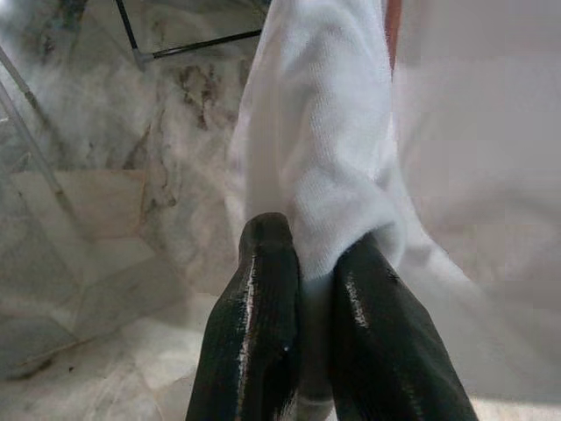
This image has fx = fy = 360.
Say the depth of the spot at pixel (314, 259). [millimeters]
67 mm
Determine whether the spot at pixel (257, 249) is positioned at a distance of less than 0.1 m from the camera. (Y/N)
Y
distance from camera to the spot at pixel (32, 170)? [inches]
34.3 in
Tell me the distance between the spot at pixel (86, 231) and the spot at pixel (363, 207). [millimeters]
883 mm
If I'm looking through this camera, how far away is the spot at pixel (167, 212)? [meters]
0.860 m
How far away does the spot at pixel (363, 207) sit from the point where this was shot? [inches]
2.8 in
